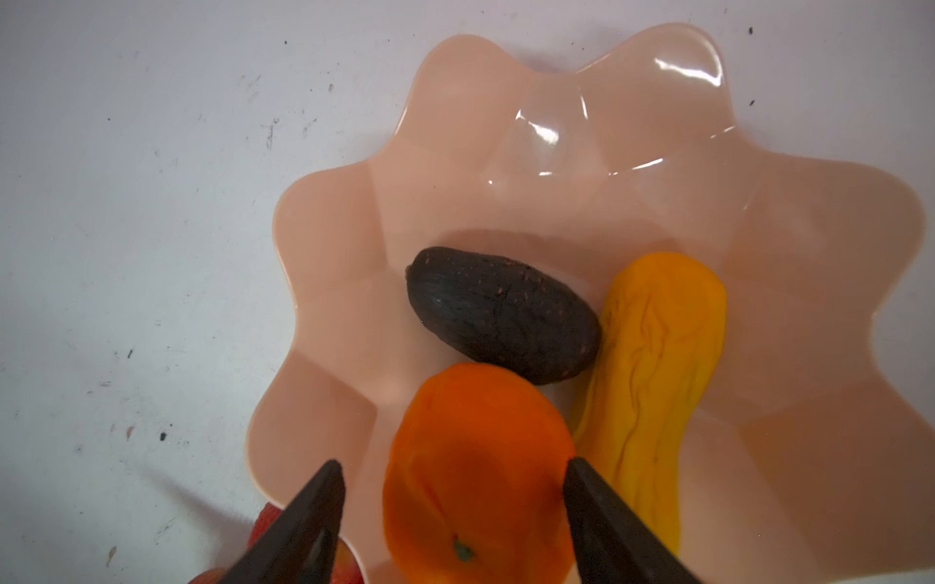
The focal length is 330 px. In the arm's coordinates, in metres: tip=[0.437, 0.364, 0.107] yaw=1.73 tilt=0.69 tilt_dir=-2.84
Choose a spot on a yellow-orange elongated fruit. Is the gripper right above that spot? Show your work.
Yellow-orange elongated fruit: at (663, 319)
Where the gripper would land: (449, 476)
Offset right in the picture ≈ 0.082 m
Offset up in the picture ≈ 0.046 m
Picture right, in the arm's axes = (cos(yaw), sin(yaw)) = (cos(1.73), sin(1.73)) = (-0.159, 0.987)
Picture up, in the arm's axes = (-sin(yaw), cos(yaw)) = (-0.987, -0.159)
Move = offset right · picture right + offset up · picture up = 0.082 · (-0.159, 0.987) + 0.046 · (-0.987, -0.159) = (-0.058, 0.074) m
New position = tip + move = (0.437, 0.364) + (-0.058, 0.074) = (0.379, 0.438) m
Length of the move = √((-0.058)² + 0.074²) = 0.094 m
Lined up (within 0.02 m)? 0.094 ≥ 0.02, so no
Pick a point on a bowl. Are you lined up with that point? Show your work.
Bowl: at (586, 169)
Where the gripper would land: (449, 476)
Offset right in the picture ≈ 0.066 m
Offset up in the picture ≈ 0.123 m
Picture right, in the arm's axes = (cos(yaw), sin(yaw)) = (cos(1.73), sin(1.73)) = (-0.159, 0.987)
Picture up, in the arm's axes = (-sin(yaw), cos(yaw)) = (-0.987, -0.159)
Move = offset right · picture right + offset up · picture up = 0.066 · (-0.159, 0.987) + 0.123 · (-0.987, -0.159) = (-0.132, 0.046) m
New position = tip + move = (0.437, 0.364) + (-0.132, 0.046) = (0.305, 0.410) m
Length of the move = √((-0.132)² + 0.046²) = 0.140 m
Lined up (within 0.02 m)? 0.140 ≥ 0.02, so no
